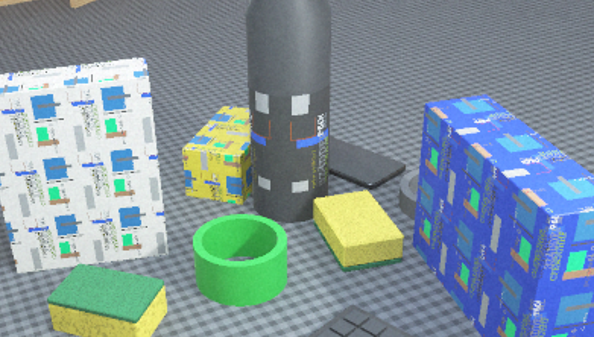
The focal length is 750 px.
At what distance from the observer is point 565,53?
4.277 feet

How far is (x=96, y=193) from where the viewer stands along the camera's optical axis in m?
0.751

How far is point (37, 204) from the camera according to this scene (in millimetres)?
740

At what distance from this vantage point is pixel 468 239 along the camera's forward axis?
69.6 centimetres

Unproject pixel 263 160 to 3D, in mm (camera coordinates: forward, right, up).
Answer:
(836, -38, 9)

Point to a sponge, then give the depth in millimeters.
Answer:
(108, 305), 666 millimeters

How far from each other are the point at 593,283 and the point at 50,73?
51.0cm

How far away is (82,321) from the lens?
2.205 feet

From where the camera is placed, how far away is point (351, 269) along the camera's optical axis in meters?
0.780

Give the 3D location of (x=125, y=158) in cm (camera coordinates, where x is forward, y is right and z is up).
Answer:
(74.0, -17.2, 1.0)

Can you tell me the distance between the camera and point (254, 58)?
78.6cm

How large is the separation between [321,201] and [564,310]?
0.961 ft

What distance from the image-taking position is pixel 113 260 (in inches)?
31.21

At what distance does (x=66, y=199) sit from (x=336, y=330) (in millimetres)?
301

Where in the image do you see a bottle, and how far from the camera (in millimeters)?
[289, 84], 783 millimeters
